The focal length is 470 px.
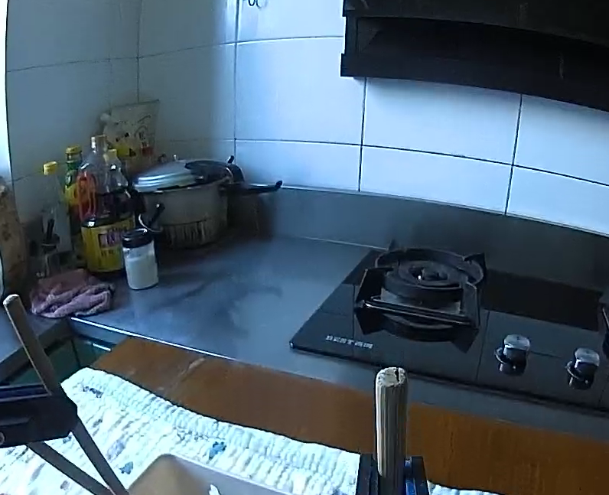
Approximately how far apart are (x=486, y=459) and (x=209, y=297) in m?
0.559

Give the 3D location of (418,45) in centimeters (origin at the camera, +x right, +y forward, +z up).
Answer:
(20.4, 86.2, 41.1)

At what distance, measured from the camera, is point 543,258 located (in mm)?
901

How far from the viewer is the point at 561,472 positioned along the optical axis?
392 millimetres

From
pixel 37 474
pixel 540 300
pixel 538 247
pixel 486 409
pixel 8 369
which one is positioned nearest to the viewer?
pixel 37 474

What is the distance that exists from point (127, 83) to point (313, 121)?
0.552 m

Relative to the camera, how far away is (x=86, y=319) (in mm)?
777

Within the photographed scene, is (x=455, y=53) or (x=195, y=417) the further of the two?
(x=455, y=53)

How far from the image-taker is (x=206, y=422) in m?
0.489

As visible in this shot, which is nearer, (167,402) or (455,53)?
(167,402)

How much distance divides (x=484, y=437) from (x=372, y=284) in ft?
1.193

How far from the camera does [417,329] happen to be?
70.9cm

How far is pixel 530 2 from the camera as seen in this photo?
0.712 meters

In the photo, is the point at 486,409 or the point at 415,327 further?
the point at 415,327

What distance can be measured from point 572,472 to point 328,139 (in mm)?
850

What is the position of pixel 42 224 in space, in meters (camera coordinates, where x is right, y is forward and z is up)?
(-0.556, 0.893, 0.077)

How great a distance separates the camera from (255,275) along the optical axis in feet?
3.020

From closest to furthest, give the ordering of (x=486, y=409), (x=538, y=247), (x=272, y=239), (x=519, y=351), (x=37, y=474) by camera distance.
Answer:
(x=37, y=474)
(x=486, y=409)
(x=519, y=351)
(x=538, y=247)
(x=272, y=239)

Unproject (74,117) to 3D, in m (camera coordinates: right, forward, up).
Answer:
(-0.573, 1.047, 0.346)

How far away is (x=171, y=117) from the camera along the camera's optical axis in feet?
3.985

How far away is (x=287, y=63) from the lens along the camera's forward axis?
104.3 centimetres

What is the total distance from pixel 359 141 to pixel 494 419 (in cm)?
70.4

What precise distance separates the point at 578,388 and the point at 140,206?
914 millimetres
